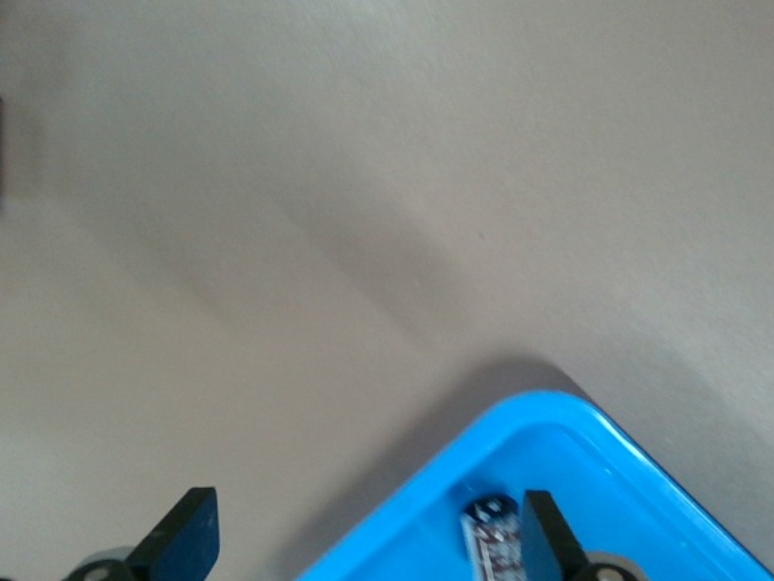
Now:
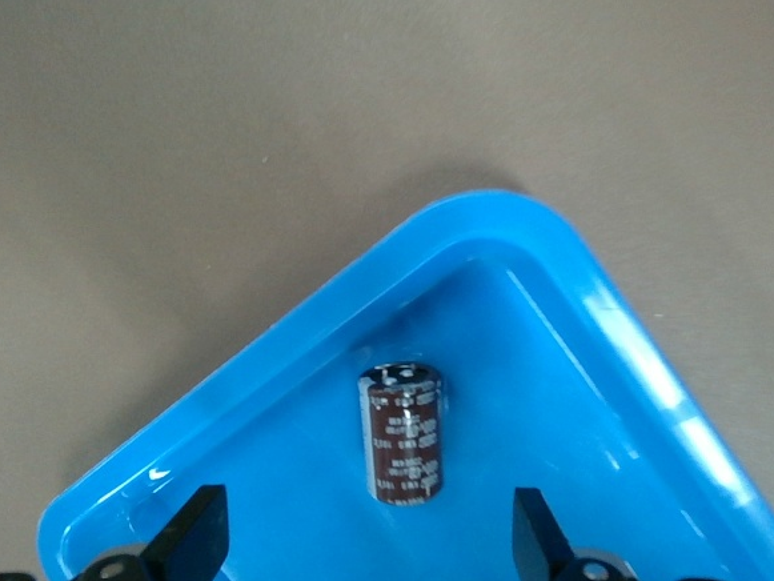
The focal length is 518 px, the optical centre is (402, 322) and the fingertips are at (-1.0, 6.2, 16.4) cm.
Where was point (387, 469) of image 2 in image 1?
[491, 579]
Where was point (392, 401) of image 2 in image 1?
[488, 532]
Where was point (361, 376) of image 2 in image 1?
[462, 513]
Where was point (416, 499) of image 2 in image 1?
out of view
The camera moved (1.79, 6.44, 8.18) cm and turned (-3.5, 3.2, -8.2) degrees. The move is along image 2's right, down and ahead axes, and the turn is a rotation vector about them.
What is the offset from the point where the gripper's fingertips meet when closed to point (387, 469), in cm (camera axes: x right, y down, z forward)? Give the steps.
Match in image 1: (491, 579)
Lens distortion: small
Without the rotation = (491, 579) rotated by (3.5, -3.2, 8.2) degrees = (426, 547)
Disparity in y = 547 - 469 = 78 px
Pixels from centre = 547 - 322 = 225 px
Depth = (focal length · move down - pixels from centre · move ahead) / disparity = (518 · 6.44 - 225 · 8.18) / 78 = (3335.92 - 1840.5) / 78 = 1495.42 / 78 = 19.2 cm
Right of the camera = (x - centre x) · depth / focal length = (387 - 402) · 19.2 / 518 = -0.6 cm
Down from the camera = (y - centre y) · depth / focal length = (469 - 322) · 19.2 / 518 = 5.4 cm
Offset = (right, down, depth) - fingertips = (-0.6, 5.4, 19.2) - (-1.0, 6.2, 16.4) = (0.4, -0.8, 2.8) cm
Between the fingers? no
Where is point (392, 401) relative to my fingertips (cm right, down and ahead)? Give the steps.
Match in image 1: (488, 532)
Lens distortion: small
Without the rotation = (488, 532) rotated by (3.5, -3.2, 8.2) degrees = (429, 503)
Disparity in y = 503 - 401 = 102 px
Pixels from centre = 503 - 322 = 181 px
Depth = (focal length · move down - pixels from centre · move ahead) / disparity = (518 · 6.44 - 181 · 8.18) / 102 = (3335.92 - 1480.58) / 102 = 1855.34 / 102 = 18.2 cm
Right of the camera = (x - centre x) · depth / focal length = (392 - 402) · 18.2 / 518 = -0.4 cm
Down from the camera = (y - centre y) · depth / focal length = (401 - 322) · 18.2 / 518 = 2.8 cm
Offset = (right, down, depth) - fingertips = (-0.4, 2.8, 18.2) - (-1.0, 6.2, 16.4) = (0.6, -3.4, 1.8) cm
Between the fingers? no
